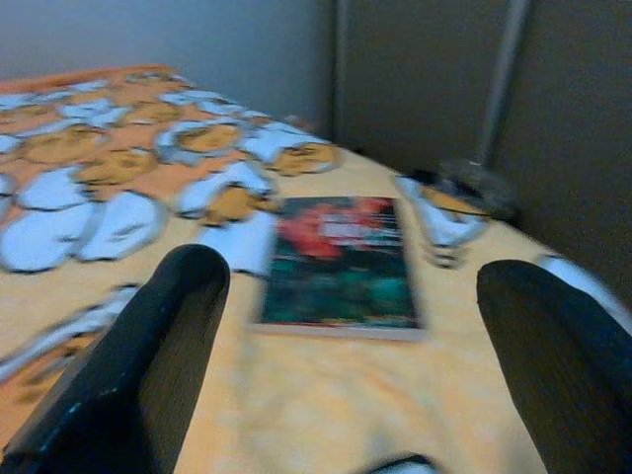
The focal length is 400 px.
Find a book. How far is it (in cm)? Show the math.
Position in the image: (341, 259)
Endpoints: (271, 259), (406, 264)
Span in the image = sqrt((406 - 271)^2 + (264 - 259)^2) = 135 px
Real span ≈ 13.1 cm
Depth = focal length * real span / span in the image = 400 * 13.1 / 135 = 38.8 cm
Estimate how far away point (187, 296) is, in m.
0.076
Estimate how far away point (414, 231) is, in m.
0.444
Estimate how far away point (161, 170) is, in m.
0.577
